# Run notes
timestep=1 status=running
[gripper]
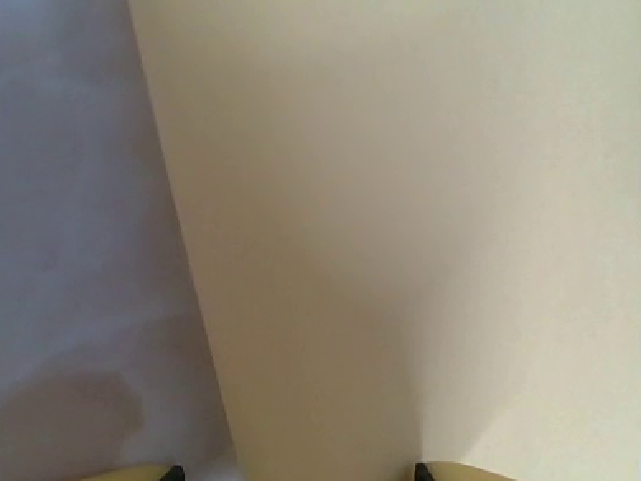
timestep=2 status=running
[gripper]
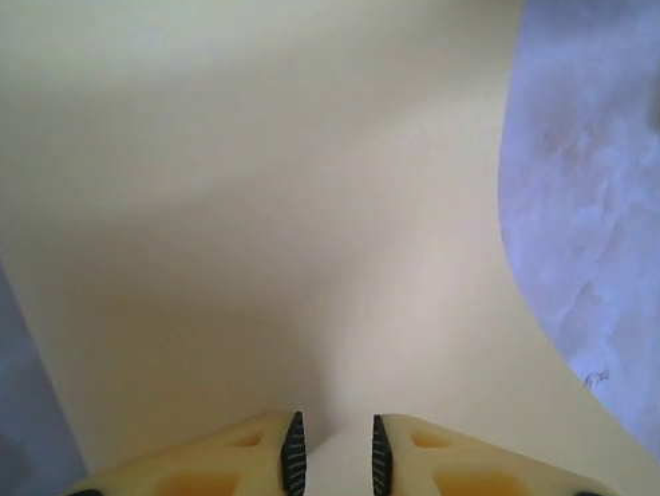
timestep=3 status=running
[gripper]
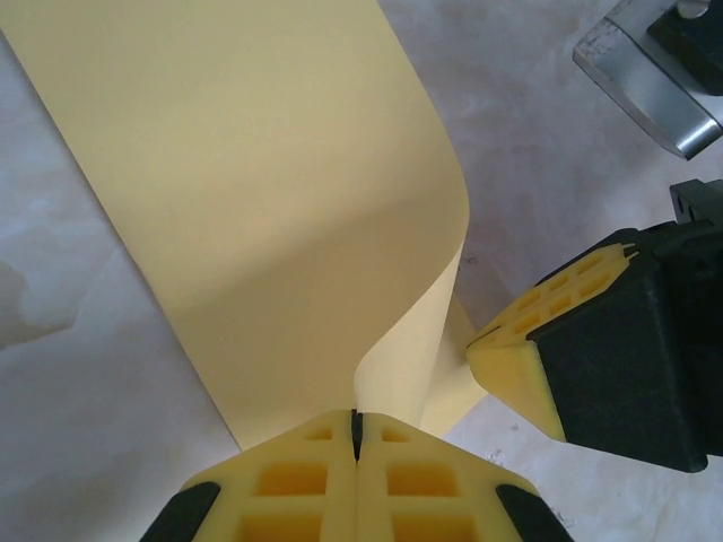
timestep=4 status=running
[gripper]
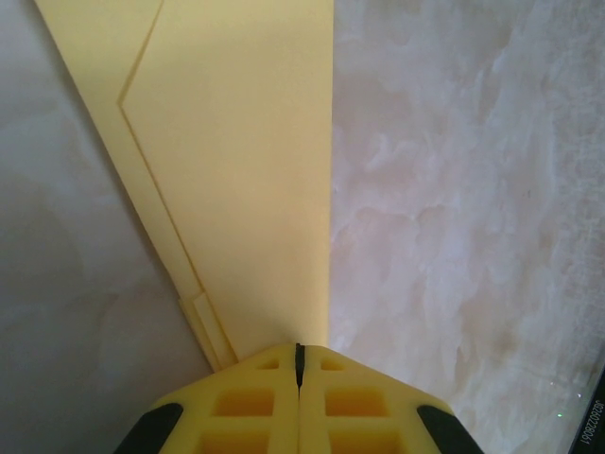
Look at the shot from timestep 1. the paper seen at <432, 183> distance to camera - 10.1 centimeters
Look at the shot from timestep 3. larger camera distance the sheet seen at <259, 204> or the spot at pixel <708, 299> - the sheet seen at <259, 204>
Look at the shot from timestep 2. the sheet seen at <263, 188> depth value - 8.7 centimeters
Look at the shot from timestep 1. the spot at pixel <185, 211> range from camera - 8.3 centimeters
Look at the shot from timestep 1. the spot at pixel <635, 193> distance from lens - 12.5 centimeters
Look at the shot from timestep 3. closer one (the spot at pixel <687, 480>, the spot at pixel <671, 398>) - the spot at pixel <671, 398>
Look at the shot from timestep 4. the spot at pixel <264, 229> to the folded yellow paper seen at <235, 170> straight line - 1.5 centimeters
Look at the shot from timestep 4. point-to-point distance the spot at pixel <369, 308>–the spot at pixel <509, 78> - 12.8 centimeters
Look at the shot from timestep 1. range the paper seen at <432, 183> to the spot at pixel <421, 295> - 1.8 centimeters
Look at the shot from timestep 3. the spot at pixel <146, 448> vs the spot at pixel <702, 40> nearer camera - the spot at pixel <702, 40>
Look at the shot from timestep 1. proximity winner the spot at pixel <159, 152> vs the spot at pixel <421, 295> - the spot at pixel <159, 152>
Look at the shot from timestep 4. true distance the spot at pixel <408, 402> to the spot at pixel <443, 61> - 11.7 centimeters
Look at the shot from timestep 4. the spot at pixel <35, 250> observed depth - 6.1 centimeters
